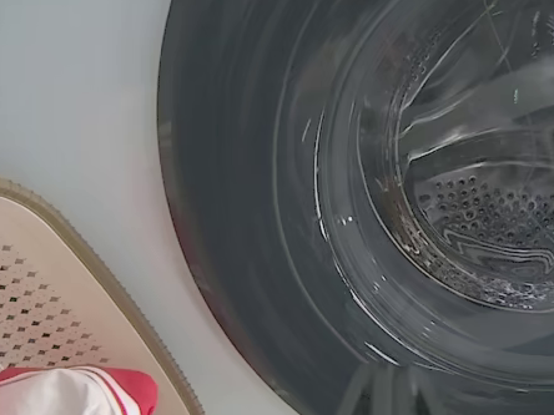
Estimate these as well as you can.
Operator: Distance of the point at <479, 393> from the lens in centimetres? Tell me briefly.
Robot: About 40.4 cm.
Operator: Work out how far the point at <413, 317> is from the camera's viewpoint. I need it in centimetres. Tell me briefly.
Robot: Depth: 42.6 cm.
Operator: how far is it the point at <479, 393> to the point at <207, 264>
I need it in centimetres. Answer in a sentence.
Robot: It's about 20.5 cm.
Operator: Report the point-to-point distance between the point at <221, 294> and the point at <413, 317>. I need it in centimetres. Answer in a sentence.
Robot: The distance is about 13.4 cm.
Operator: Checking: how far is the point at <221, 294> from my camera right now in centimetres? Tell me briefly.
Robot: Close to 41.0 cm.
Operator: Can you tell how far the point at <207, 264> is from the camera in centimetres? Answer in a sentence.
Robot: That's 40.5 cm.
